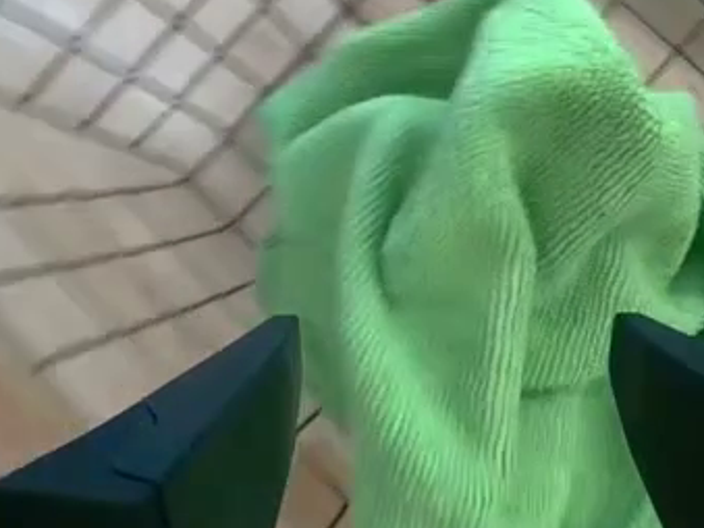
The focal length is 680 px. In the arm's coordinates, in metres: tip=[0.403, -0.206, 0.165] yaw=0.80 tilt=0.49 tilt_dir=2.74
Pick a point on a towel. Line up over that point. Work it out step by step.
Towel: at (513, 248)
Spot straight below the gripper: (488, 325)
Error right in the image ≈ 0.007 m
Error up in the image ≈ 0.019 m
Image right, in the arm's axes = (cos(yaw), sin(yaw)) = (cos(0.80), sin(0.80)) = (0.697, 0.717)
Image up, in the arm's axes = (-sin(yaw), cos(yaw)) = (-0.717, 0.697)
Move = error right × image right + error up × image up = 0.007 × (0.697, 0.717) + 0.019 × (-0.717, 0.697) = (-0.009, 0.018) m
Goal = tip + move = (0.403, -0.206) + (-0.009, 0.018) = (0.394, -0.188) m
Length of the move = √((-0.009)² + 0.018²) = 0.02012 m
Already lined up (within 0.02 m)? 0.02012 ≥ 0.02, so no
